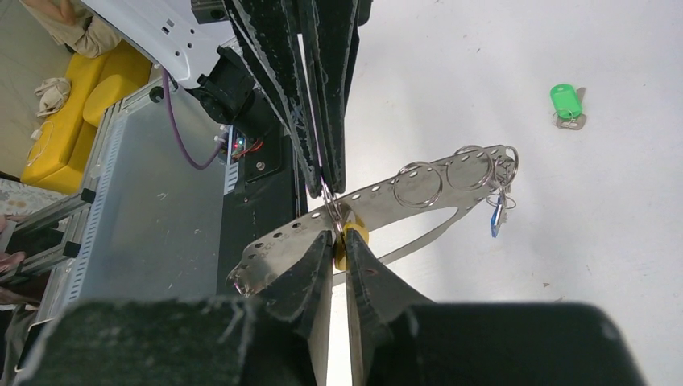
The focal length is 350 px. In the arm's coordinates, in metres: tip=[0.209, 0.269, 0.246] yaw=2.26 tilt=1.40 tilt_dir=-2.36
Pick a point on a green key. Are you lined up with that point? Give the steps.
Green key: pixel (563, 92)
Spot straight below the gripper: (450, 318)
Gap right in the image ≈ 0.152 m
Gap up in the image ≈ 0.216 m
Image right, in the arm's axes = (cos(yaw), sin(yaw)) = (cos(2.26), sin(2.26)) = (-0.636, 0.772)
Image up, in the arm's axes = (-sin(yaw), cos(yaw)) = (-0.772, -0.636)
Move = gap right × image right + gap up × image up = 0.152 × (-0.636, 0.772) + 0.216 × (-0.772, -0.636) = (-0.263, -0.020) m
New position = tip + move = (0.209, 0.269) + (-0.263, -0.020) = (-0.054, 0.249) m
Distance to move = √((-0.263)² + (-0.020)²) = 0.264 m
Lined up (within 0.02 m)? 0.264 ≥ 0.02, so no
